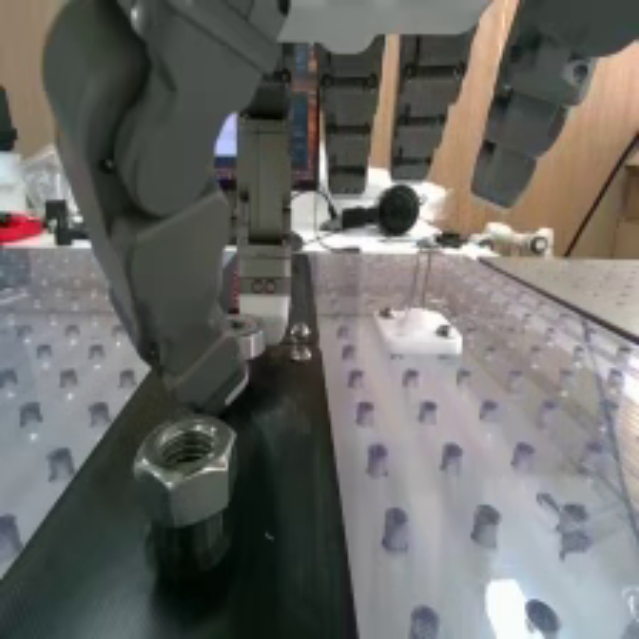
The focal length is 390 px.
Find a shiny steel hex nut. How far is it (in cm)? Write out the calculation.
Position in the image: (183, 472)
Edges: (135, 472), (235, 472)
Size in the image = 235 - 135 = 100 px
True size ≈ 1.9 cm
Distance from the camera = focal length · true size / size in the image = 390 · 1.9 / 100 = 7.4 cm
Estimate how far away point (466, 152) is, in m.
2.498
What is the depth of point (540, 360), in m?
0.190
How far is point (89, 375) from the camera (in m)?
0.166
